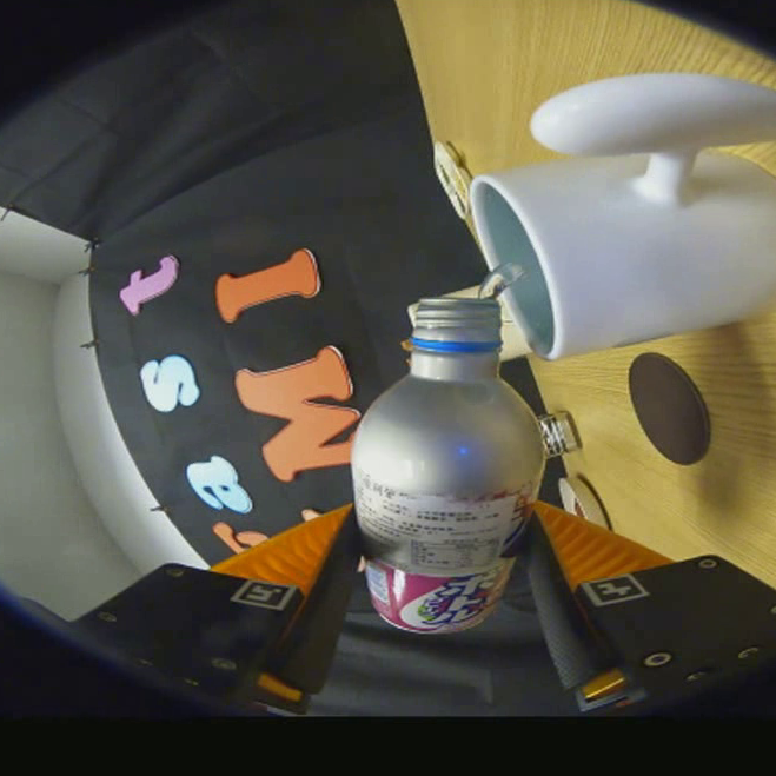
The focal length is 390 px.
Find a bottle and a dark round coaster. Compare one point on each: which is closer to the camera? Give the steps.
Bottle: at (446, 455), depth ≈ 9.9 cm
Dark round coaster: at (661, 388), depth ≈ 21.9 cm
Comparison: 9.9 < 21.9
Closer: bottle
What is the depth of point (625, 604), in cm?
6.1
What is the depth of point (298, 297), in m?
0.848
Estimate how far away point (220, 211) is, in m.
0.811
